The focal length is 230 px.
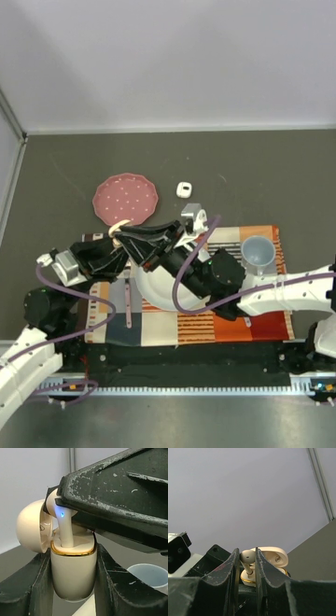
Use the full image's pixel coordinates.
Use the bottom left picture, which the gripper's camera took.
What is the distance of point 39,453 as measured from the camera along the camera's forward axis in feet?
2.832

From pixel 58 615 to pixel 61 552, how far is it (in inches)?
16.53

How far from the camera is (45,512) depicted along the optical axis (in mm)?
121

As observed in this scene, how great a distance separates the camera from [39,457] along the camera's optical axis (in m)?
0.868

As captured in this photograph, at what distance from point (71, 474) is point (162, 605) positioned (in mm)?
71

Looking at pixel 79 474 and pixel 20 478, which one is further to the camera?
pixel 20 478

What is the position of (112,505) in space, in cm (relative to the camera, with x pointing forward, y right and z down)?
(10.3, 1.3, -1.2)

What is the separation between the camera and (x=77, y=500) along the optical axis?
0.096 meters

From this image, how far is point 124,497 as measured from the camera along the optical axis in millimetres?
107

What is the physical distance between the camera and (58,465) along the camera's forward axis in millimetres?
962

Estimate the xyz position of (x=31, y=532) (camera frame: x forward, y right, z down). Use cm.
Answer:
(11.9, -2.7, 0.0)

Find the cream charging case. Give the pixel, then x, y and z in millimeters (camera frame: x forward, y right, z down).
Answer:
(73, 573), at (118, -5, 21)

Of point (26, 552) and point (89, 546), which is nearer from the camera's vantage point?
point (89, 546)

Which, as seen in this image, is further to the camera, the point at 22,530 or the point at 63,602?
the point at 63,602

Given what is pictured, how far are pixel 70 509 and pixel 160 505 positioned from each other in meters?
0.045

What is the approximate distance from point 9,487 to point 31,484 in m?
0.102

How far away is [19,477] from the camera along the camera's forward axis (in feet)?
2.659

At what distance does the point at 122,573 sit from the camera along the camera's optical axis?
0.098m
